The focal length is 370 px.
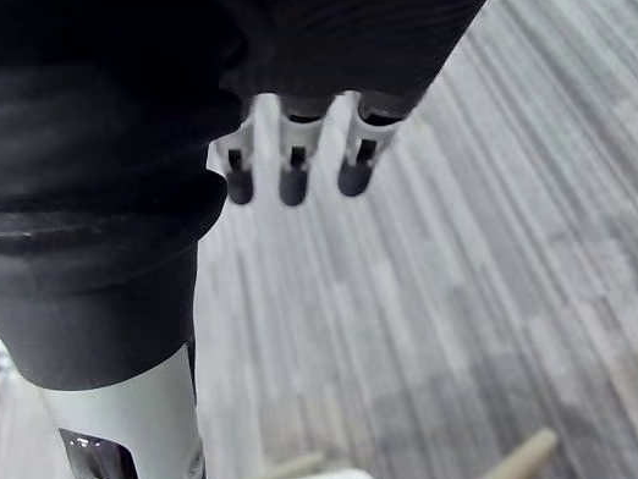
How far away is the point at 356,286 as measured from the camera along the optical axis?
2.789ft

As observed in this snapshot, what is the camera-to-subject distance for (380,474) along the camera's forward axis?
733mm

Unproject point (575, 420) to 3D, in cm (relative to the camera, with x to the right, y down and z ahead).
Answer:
(35.5, 25.3, 54.4)

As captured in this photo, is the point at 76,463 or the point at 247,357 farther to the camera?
the point at 247,357

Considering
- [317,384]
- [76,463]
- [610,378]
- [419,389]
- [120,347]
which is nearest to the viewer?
[120,347]

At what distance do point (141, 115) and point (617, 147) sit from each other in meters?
0.700

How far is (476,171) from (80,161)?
73.6 cm

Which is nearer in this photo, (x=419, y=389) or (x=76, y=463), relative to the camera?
(x=76, y=463)

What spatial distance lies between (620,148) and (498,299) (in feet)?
0.914

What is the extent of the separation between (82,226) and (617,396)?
0.667 meters

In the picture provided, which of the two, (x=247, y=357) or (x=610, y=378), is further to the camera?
(x=247, y=357)

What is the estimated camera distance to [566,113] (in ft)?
2.030

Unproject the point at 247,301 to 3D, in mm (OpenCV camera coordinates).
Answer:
(-221, 191, 1125)

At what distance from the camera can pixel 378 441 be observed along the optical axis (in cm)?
75.0

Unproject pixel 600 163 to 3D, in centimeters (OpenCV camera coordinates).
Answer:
(41.2, -11.2, 57.7)

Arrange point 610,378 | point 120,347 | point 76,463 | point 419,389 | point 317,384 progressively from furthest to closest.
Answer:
point 317,384 → point 419,389 → point 610,378 → point 76,463 → point 120,347

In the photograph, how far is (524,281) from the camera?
2.016ft

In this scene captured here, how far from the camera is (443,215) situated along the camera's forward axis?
0.728 metres

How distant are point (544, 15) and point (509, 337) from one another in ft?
1.829

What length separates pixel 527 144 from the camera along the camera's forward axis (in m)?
0.649

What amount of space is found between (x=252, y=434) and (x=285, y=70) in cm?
112.5

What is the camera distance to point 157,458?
0.109 metres

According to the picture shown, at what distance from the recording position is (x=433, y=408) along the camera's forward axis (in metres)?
0.682
